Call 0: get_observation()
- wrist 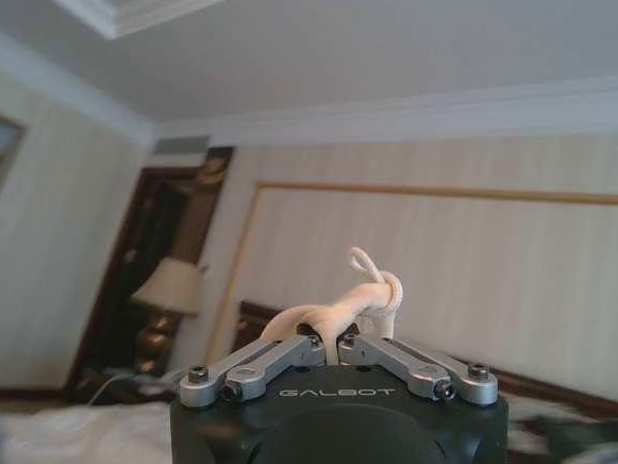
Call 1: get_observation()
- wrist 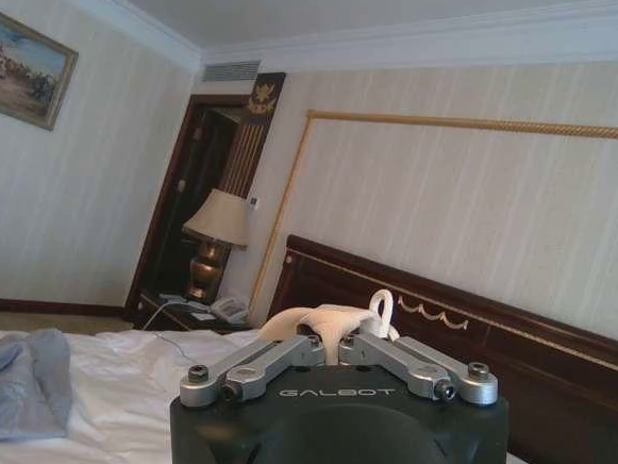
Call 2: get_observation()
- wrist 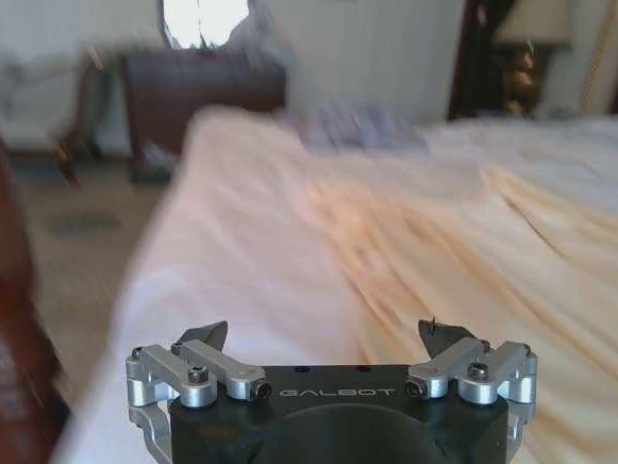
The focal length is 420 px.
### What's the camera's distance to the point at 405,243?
Close to 0.57 meters.

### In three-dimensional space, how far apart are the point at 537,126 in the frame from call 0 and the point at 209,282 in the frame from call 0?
2.13 meters

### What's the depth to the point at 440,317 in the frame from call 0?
I'd estimate 1.95 meters.

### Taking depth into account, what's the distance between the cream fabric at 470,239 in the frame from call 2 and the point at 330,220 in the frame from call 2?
About 0.21 meters.

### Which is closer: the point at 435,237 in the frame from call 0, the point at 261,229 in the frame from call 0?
The point at 435,237 in the frame from call 0 is closest.

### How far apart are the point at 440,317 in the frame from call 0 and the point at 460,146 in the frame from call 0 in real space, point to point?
It comes to 0.88 meters.

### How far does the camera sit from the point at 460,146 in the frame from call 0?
Estimated at 2.17 meters.

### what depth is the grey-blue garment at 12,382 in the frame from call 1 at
It's 0.98 meters away.

